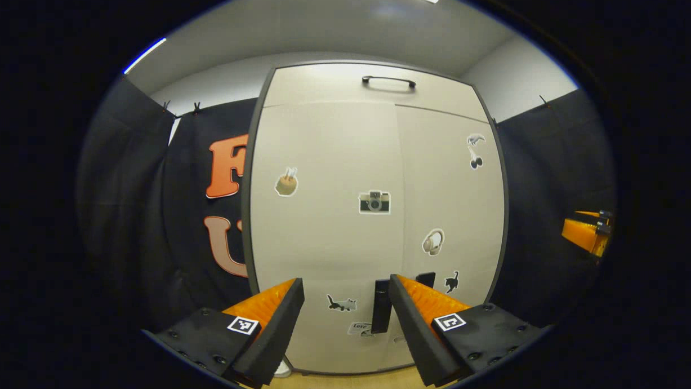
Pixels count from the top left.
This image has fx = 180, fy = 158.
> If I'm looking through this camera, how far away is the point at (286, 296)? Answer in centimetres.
Close to 11.1 centimetres.
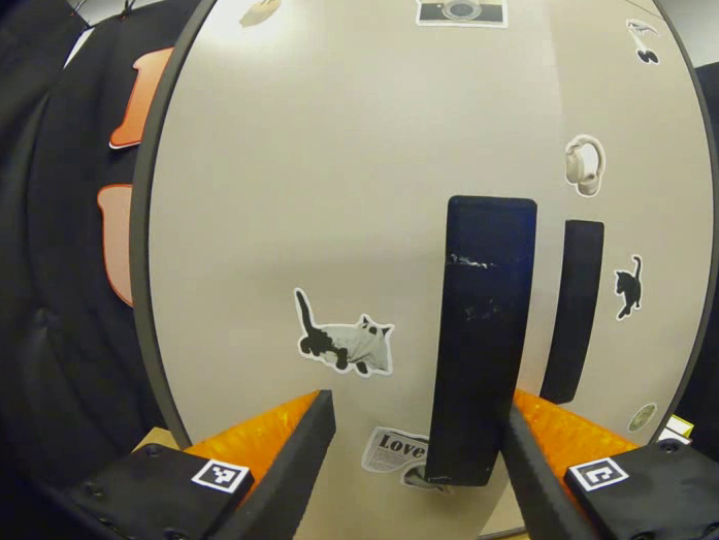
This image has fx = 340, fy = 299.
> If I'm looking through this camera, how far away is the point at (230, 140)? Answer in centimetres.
Close to 16.3 centimetres.
